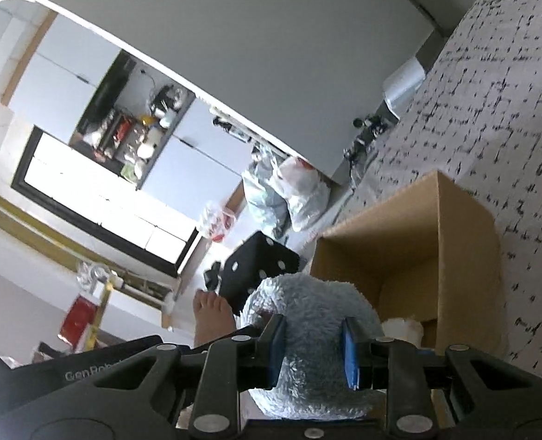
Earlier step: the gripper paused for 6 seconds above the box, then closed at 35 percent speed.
Which is further into the scene, the box at pixel (420,236) or the spot at pixel (330,315)? Tell me briefly.
Answer: It's the box at pixel (420,236).
Is the spot at pixel (157,244) nearer than 720 centimetres to the camera or not? Reply YES or NO.
Answer: YES
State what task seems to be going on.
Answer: Moving a fluffy item into or out of a cardboard box.
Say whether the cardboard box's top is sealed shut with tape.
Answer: No, it's open.
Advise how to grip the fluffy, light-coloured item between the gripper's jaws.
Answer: Close the jaws gently around its middle so the soft material is held without being crushed or torn.
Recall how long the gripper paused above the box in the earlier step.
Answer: The gripper paused above the box for 6 seconds.
